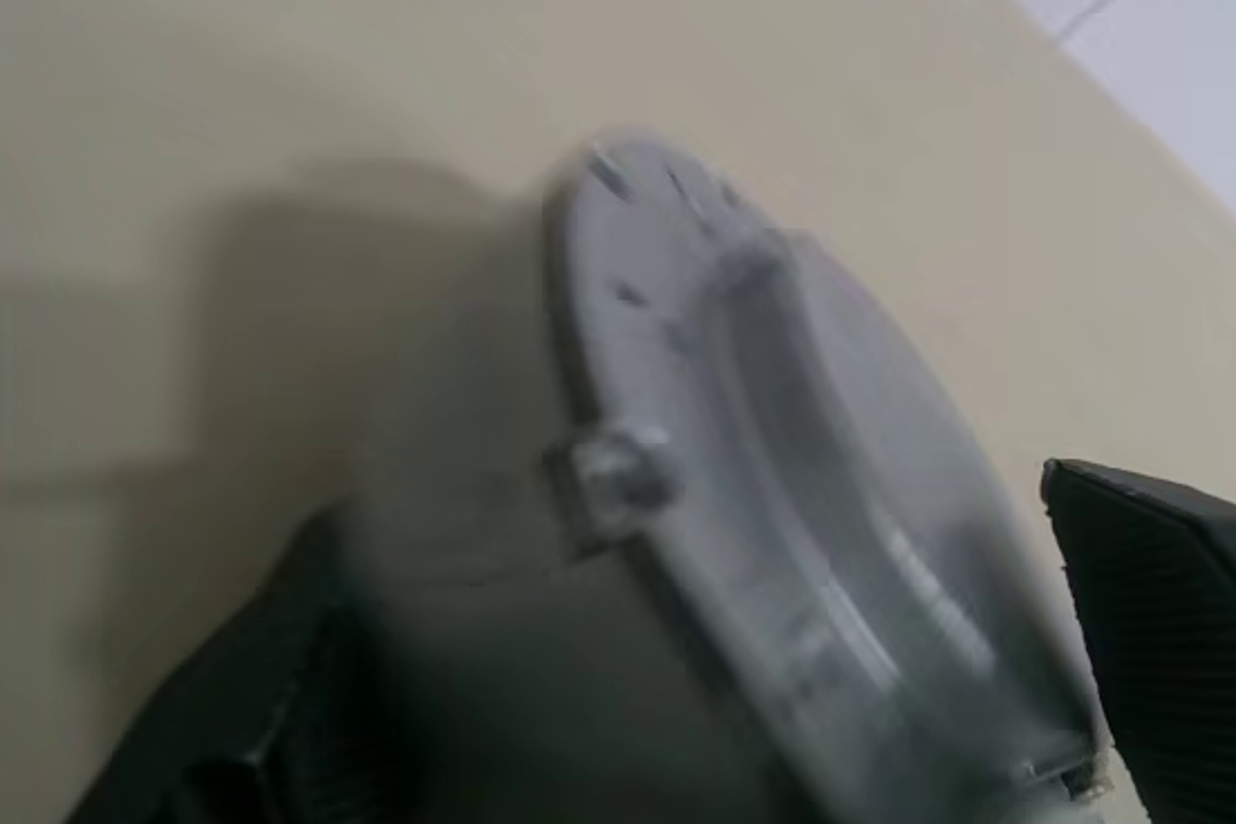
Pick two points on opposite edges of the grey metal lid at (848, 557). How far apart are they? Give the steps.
Real span ≈ 6.5 cm
Opposite edges: (569, 200), (1024, 782)
Span in the image = √((1024 − 569)² + (782 − 200)²) = 739 px
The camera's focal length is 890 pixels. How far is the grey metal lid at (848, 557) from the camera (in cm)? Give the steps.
Distance from the camera = focal length × real span ÷ span in the image = 890 × 6.5 ÷ 739 = 7.8 cm
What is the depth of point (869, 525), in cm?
7.5
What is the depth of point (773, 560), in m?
0.07
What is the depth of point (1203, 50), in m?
0.54
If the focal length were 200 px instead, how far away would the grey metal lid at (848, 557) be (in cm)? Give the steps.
Distance from the camera = focal length × real span ÷ span in the image = 200 × 6.5 ÷ 739 = 1.8 cm
